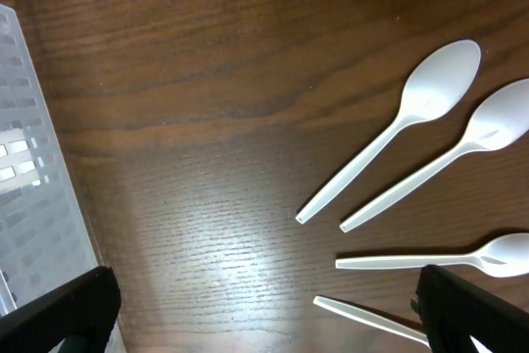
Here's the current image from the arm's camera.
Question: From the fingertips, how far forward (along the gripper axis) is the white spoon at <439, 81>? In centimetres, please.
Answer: I'd say 14.4 centimetres.

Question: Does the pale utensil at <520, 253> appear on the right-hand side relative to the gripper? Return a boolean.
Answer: true

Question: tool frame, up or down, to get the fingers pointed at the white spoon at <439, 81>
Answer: In the tool frame, pointing straight at the white spoon at <439, 81> requires the gripper to move up.

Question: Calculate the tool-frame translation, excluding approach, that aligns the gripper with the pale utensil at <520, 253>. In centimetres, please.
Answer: Move the gripper 19.5 centimetres right and 8.2 centimetres down.

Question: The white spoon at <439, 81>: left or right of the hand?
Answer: Right, as far as I can tell.

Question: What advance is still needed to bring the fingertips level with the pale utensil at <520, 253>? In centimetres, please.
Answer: Roughly 12.2 centimetres.

